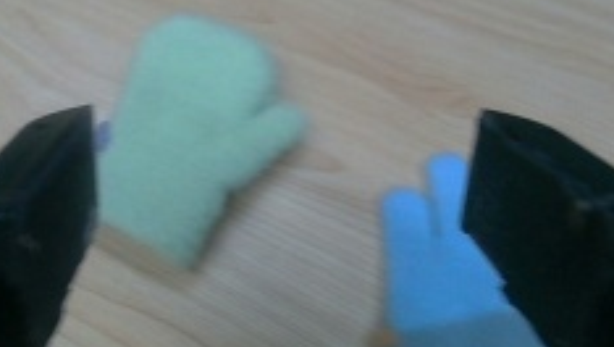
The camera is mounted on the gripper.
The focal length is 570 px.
Looking at the green mitten @ (203,127), how wide is it? Answer: 2.6 inches
How big is the green mitten @ (203,127) along its longest side? Answer: 4.0 inches
